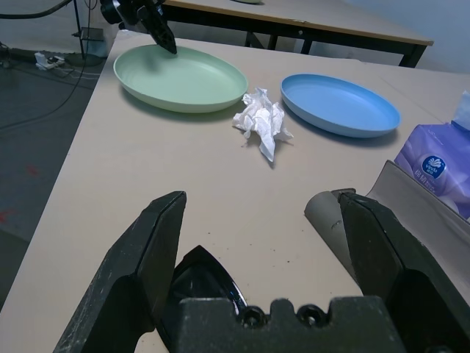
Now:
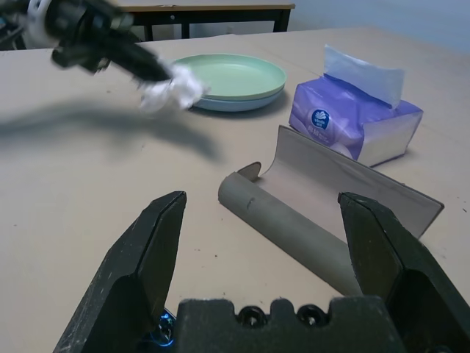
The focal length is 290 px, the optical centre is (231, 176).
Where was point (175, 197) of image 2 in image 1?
on the gripper
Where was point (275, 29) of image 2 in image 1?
[401, 63]
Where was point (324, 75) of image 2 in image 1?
[452, 122]
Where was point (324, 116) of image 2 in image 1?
[438, 164]
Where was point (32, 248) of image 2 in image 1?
[143, 198]
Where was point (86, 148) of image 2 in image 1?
[200, 131]
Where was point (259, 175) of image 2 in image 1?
hidden
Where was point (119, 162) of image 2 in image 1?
[224, 150]
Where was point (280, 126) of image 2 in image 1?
[387, 161]
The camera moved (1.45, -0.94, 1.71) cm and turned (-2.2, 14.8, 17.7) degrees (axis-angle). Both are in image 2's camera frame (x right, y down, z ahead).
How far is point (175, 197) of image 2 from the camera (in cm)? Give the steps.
Same point in image 1: it moves with the camera, so can't triangulate
Depth ≈ 11.2 cm
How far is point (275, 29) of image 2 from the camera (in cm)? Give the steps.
Same point in image 1: (401, 63)
Lens distortion: small
Without the rotation = (401, 63) rotated by (2.2, -14.8, -17.7) degrees = (276, 29)
Parallax in x = 276 − 275 = 1 px, too small to triangulate
Depth ≈ 142.6 cm
